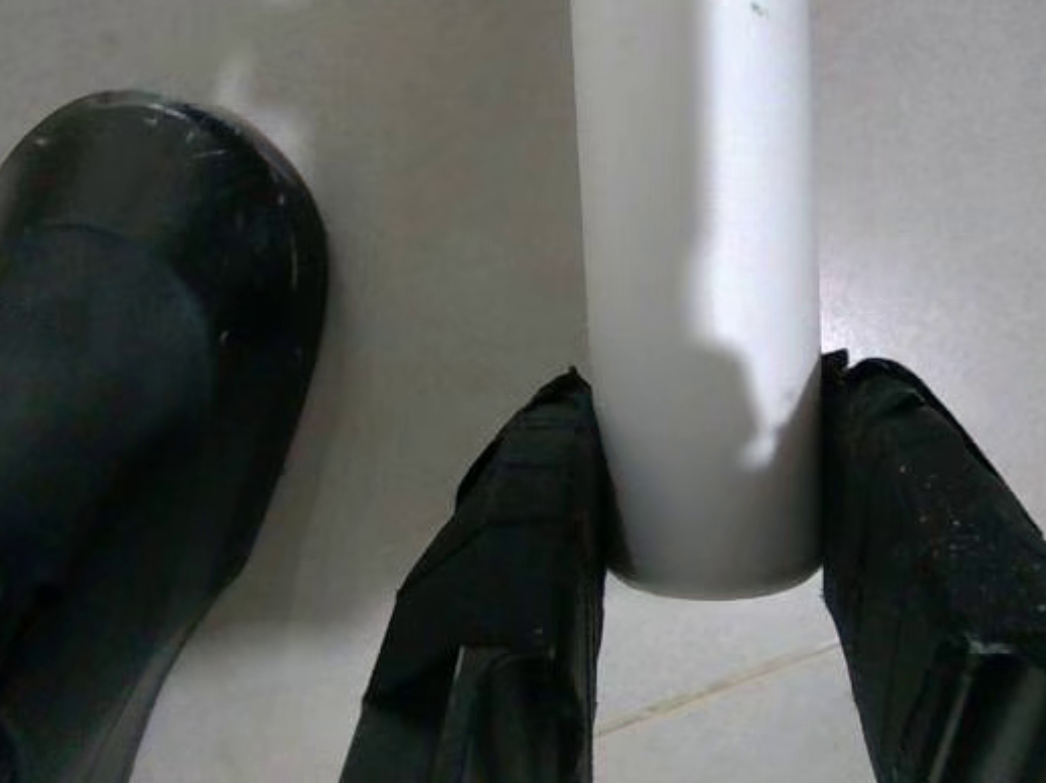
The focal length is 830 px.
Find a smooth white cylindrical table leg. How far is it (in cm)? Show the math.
Position in the image: (690, 209)
Edges: (583, 224), (813, 217)
Apparent size = √((813 − 583)² + (224 − 217)²) = 230 px
True size ≈ 2.5 cm
Depth = focal length × true size ÷ apparent size = 830 × 2.5 ÷ 230 = 9.0 cm
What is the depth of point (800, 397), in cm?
8.6
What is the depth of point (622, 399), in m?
0.09
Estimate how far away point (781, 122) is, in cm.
8.6
